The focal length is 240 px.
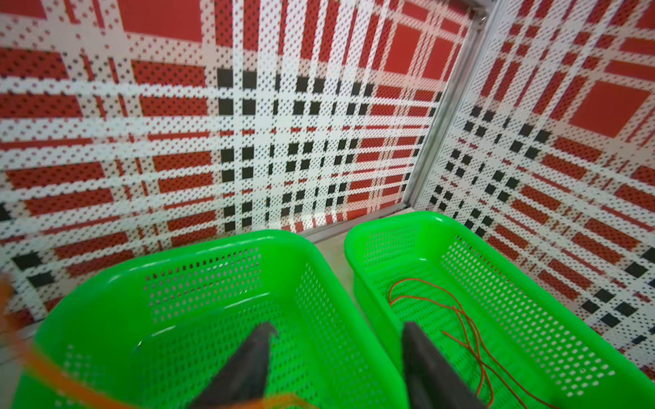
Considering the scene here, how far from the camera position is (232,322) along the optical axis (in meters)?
0.330

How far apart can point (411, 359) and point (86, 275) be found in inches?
17.51

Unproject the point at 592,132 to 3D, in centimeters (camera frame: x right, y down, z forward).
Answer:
(47.0, -12.0, 40.4)

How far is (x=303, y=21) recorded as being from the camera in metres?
0.309

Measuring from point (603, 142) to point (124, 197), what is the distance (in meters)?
0.749

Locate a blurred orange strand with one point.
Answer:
[66,380]

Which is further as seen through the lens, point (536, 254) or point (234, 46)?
point (536, 254)

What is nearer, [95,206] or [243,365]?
[243,365]

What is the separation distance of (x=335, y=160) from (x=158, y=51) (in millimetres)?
320

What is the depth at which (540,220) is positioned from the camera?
0.490m

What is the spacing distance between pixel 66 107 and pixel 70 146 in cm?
3.8

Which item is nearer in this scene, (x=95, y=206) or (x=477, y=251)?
(x=95, y=206)

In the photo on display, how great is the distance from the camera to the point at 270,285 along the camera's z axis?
368 millimetres

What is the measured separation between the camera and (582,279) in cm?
45.6

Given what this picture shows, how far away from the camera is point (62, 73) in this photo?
0.221m

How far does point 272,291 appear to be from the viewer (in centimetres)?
37.0

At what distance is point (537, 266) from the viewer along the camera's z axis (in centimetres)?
51.1

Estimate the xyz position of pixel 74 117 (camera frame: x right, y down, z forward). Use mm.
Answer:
(-250, -81, 242)
